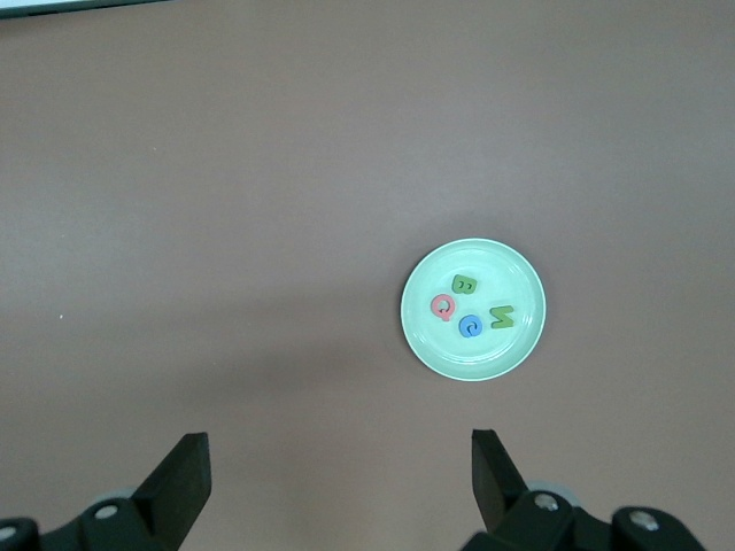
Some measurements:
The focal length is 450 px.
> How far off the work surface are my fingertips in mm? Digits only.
468
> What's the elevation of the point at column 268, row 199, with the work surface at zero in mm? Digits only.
0
